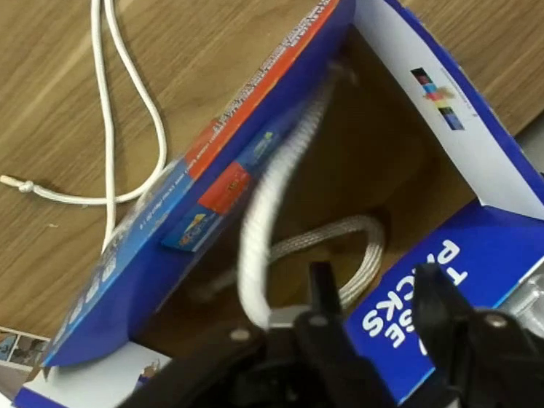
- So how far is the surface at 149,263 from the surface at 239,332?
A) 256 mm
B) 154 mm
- B) 154 mm
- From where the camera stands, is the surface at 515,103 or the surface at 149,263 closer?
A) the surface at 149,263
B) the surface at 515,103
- A) the surface at 149,263
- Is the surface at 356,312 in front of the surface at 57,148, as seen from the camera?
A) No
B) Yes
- B) Yes
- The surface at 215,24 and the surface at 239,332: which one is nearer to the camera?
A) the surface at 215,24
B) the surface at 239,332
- B) the surface at 239,332
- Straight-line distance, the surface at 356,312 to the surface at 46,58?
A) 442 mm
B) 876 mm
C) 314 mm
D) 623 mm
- C) 314 mm
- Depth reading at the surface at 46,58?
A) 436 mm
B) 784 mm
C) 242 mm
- A) 436 mm
